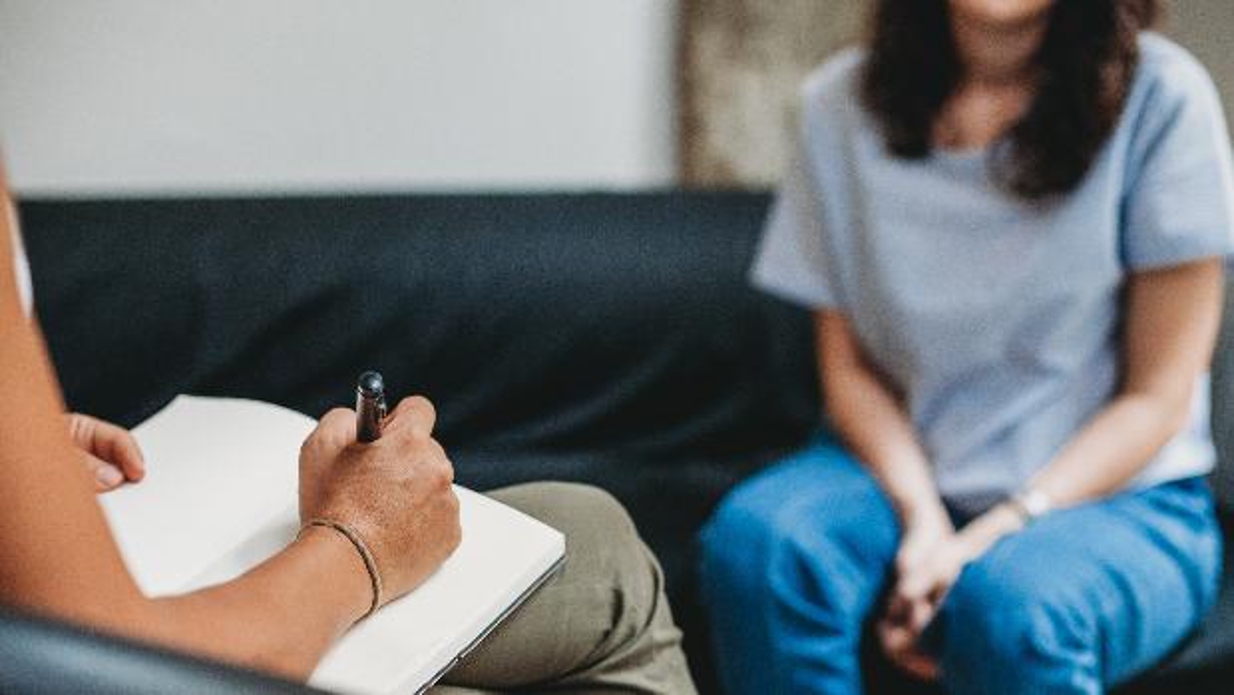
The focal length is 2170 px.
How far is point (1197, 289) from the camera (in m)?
1.665
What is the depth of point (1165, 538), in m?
1.668
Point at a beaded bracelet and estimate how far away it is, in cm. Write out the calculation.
Position in the image: (363, 556)
Edge pixels: (321, 518), (381, 606)
Apparent span = sqrt((381 - 321)^2 + (606 - 518)^2) = 107 px
Physical span ≈ 5.8 cm
Depth = focal length * physical span / apparent span = 2170 * 5.8 / 107 = 117.6 cm
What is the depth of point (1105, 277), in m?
1.674
